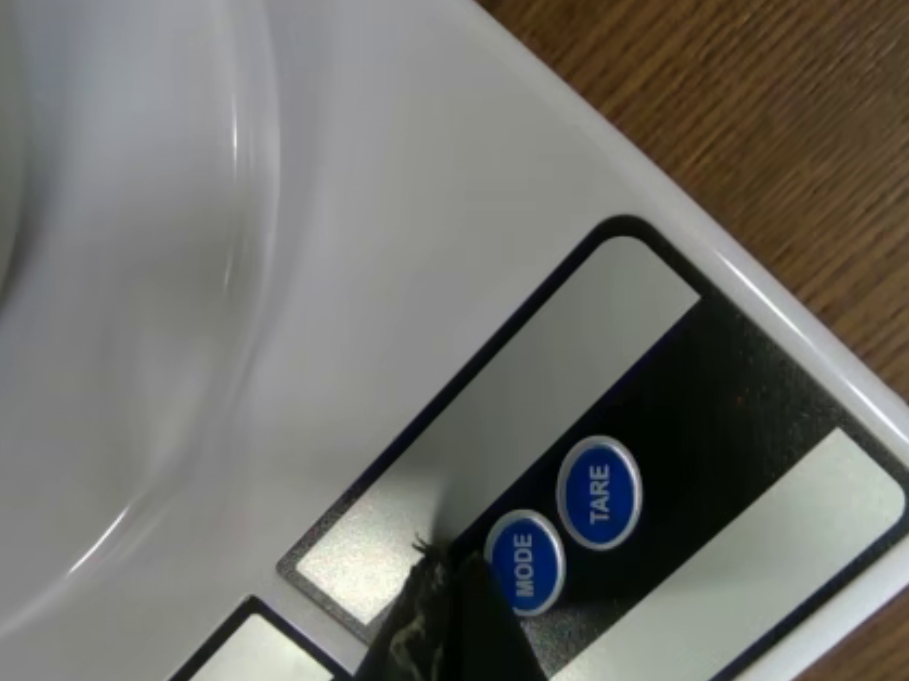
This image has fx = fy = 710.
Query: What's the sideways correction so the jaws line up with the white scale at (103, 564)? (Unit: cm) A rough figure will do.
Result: left: 5
